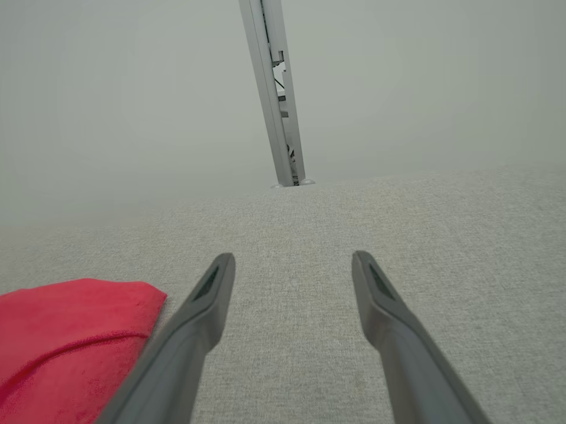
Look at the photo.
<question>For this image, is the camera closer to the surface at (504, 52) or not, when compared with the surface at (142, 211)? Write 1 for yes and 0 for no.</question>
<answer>0</answer>
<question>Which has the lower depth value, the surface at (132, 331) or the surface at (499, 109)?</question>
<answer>The surface at (132, 331)</answer>
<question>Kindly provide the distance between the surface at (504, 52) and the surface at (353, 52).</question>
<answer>0.270 meters</answer>
